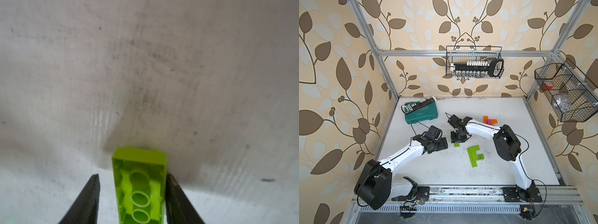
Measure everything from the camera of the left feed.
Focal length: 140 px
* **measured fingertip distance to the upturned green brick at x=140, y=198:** 0.009 m
